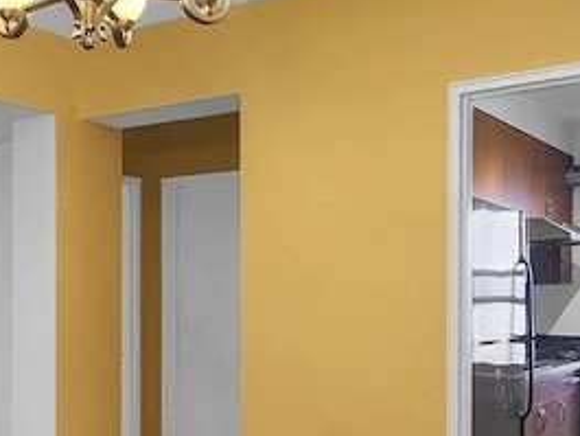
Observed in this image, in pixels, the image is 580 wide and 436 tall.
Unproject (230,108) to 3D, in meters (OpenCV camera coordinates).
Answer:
(-0.28, -0.49, 3.77)

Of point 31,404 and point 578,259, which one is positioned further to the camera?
point 578,259

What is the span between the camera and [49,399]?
3745 mm

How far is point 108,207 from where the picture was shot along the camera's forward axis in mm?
4144

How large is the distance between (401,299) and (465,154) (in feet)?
1.86

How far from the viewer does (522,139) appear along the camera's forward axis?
500 centimetres

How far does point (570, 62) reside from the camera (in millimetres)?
2937

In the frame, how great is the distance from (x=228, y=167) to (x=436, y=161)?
214cm

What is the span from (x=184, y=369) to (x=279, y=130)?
87.9 inches

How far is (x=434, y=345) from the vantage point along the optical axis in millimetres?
3045

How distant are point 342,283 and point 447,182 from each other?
1.78ft

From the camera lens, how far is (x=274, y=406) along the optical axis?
11.0 feet

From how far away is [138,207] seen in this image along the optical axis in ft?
17.1

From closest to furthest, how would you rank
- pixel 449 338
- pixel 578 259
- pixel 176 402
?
pixel 449 338
pixel 176 402
pixel 578 259

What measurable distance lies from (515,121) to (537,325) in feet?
6.22

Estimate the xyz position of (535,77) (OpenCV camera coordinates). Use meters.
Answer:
(0.81, -0.46, 2.99)

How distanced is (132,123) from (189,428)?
6.87 ft

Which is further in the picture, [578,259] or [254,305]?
[578,259]

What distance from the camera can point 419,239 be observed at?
311cm

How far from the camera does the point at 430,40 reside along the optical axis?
3.18m

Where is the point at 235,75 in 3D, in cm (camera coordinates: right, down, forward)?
(-25, -60, 358)

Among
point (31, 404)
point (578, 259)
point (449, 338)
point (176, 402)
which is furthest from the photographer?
point (578, 259)

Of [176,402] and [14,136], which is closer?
[14,136]
